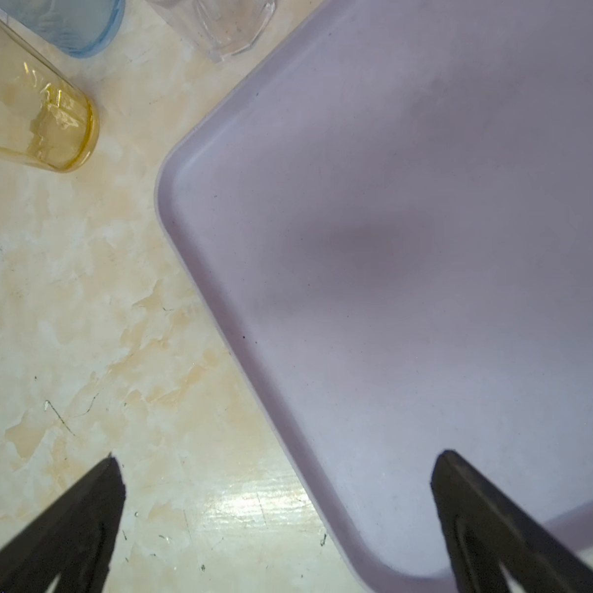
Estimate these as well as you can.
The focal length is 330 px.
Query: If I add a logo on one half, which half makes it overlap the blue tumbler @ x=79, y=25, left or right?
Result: left
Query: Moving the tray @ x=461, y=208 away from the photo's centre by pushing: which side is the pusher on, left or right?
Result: left
